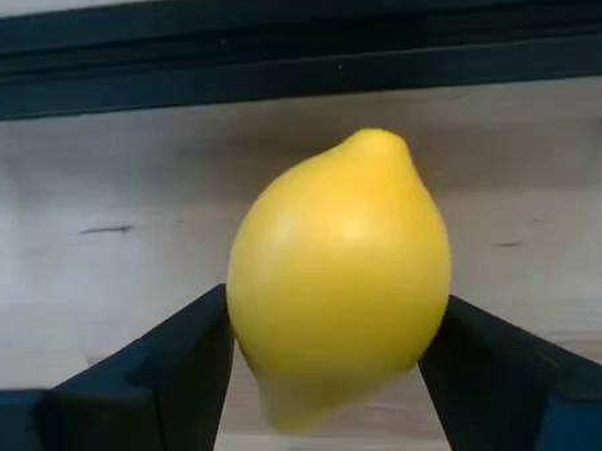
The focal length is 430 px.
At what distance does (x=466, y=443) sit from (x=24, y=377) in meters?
0.138

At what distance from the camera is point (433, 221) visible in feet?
0.284

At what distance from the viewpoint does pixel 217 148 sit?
11.9 cm

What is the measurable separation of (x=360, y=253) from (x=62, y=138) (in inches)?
3.73

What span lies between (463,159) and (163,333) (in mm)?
87

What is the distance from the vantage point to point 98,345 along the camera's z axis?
13.6 cm

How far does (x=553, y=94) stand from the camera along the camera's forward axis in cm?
11.1

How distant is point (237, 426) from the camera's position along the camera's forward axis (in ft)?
0.465

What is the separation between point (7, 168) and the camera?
0.406 ft

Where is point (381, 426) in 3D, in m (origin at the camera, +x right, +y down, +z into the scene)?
(0.026, 0.064, 0.137)

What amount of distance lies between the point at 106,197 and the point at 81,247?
1.8 centimetres

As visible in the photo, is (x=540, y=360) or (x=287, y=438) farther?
(x=287, y=438)

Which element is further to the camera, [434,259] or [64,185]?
[64,185]

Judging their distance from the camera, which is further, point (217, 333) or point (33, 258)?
point (33, 258)

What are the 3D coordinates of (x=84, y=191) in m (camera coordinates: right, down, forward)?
(-0.064, -0.010, 0.124)

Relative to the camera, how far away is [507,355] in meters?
0.070

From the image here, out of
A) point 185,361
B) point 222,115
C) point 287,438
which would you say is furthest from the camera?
point 287,438

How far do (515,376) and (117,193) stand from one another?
10.9cm

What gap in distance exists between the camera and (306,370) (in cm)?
8.1

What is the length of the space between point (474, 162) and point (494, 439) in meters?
0.070

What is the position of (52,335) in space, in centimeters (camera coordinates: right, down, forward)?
(-8.1, 3.6, 13.6)

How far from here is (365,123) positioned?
0.114 m

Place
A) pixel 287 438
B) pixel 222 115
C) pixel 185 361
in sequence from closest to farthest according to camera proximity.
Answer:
pixel 185 361 < pixel 222 115 < pixel 287 438
